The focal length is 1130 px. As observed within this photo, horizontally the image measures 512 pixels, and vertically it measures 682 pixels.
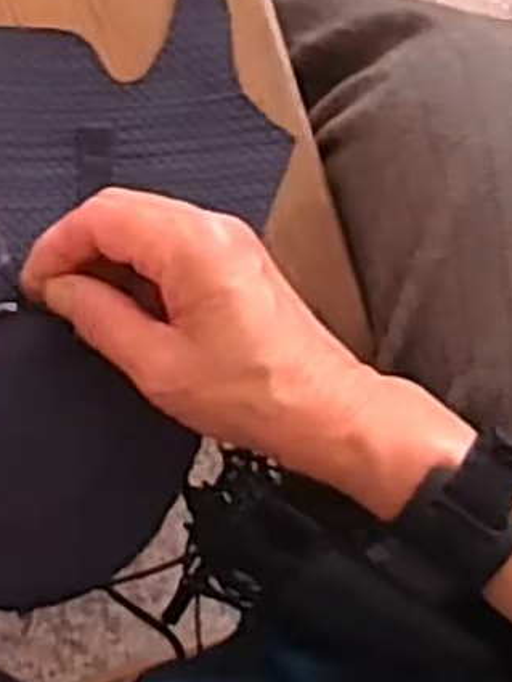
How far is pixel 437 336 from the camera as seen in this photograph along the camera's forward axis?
1.420 ft

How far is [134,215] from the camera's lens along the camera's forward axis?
38.3cm

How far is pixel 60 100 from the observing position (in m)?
0.45

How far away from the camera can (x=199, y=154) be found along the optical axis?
1.506 ft

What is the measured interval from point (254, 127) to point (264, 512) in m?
0.16

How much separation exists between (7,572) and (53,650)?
434mm

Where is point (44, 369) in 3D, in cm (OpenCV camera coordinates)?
(-8.3, 1.1, 43.8)

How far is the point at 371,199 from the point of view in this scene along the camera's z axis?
455 millimetres

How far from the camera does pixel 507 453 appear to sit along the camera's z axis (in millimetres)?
370

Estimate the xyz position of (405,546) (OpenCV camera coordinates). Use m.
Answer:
(0.051, 0.070, 0.384)

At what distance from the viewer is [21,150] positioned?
0.45m

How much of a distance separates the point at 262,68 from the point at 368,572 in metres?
0.21

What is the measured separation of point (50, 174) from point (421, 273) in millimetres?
152

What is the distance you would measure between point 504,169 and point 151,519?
0.624ft

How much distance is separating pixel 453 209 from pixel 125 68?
14.4 centimetres

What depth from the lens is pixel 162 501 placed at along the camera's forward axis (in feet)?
1.46

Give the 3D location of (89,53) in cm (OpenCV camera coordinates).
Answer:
(-6.8, -11.6, 45.7)

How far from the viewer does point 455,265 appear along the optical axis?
42.3 centimetres
